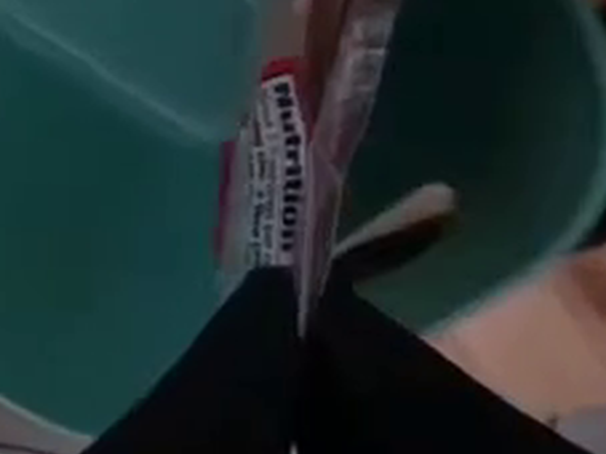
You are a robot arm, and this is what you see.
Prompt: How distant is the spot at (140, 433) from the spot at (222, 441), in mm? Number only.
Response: 6

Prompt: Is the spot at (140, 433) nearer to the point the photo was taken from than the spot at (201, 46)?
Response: yes

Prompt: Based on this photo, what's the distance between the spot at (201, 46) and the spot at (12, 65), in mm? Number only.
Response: 64

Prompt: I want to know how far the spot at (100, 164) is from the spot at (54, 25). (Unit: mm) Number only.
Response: 51

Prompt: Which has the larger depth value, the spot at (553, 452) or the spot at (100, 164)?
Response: spot at (100, 164)

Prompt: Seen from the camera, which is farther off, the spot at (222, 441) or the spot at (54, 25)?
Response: spot at (54, 25)

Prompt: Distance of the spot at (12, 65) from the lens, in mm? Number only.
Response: 281

